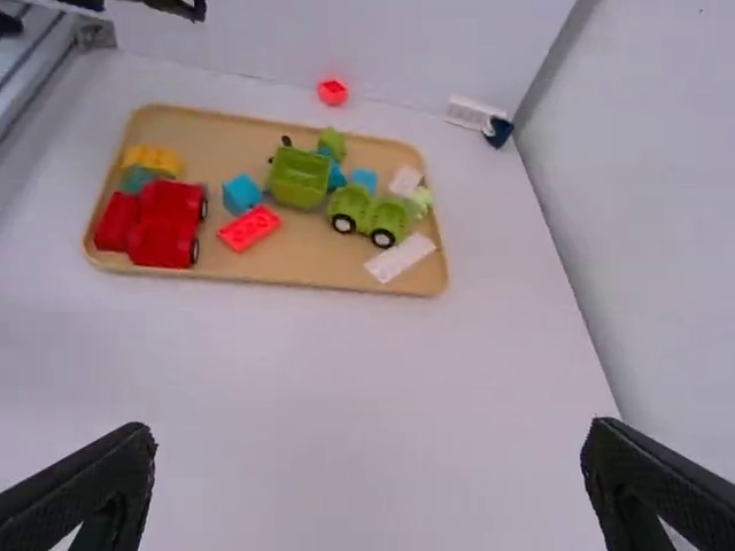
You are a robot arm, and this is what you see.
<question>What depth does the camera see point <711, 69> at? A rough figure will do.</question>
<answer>~45 cm</answer>
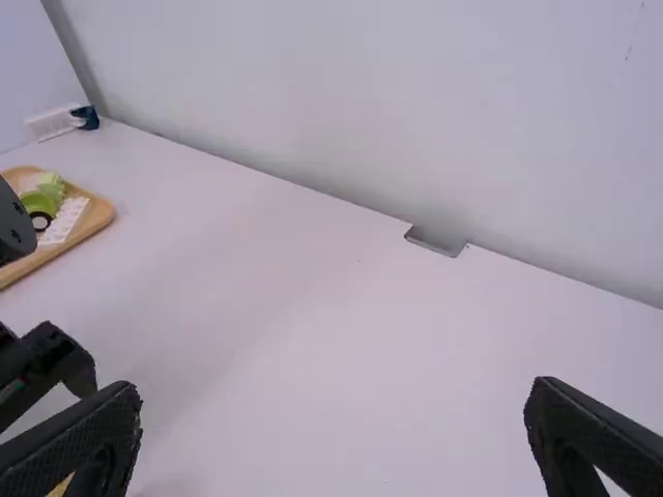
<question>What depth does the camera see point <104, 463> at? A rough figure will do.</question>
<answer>~8 cm</answer>
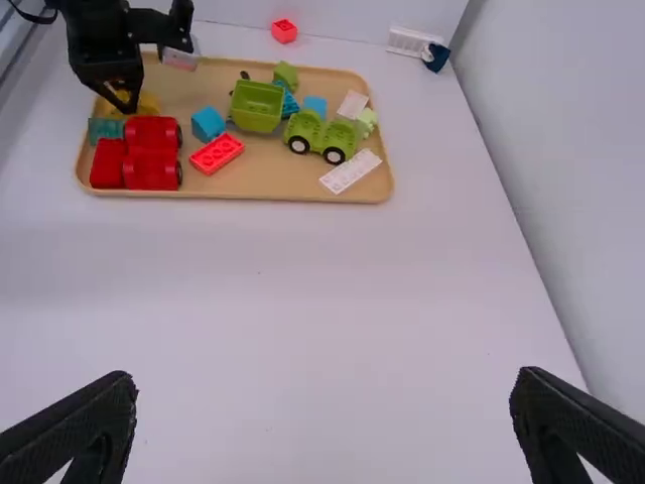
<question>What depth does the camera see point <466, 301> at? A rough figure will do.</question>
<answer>~45 cm</answer>
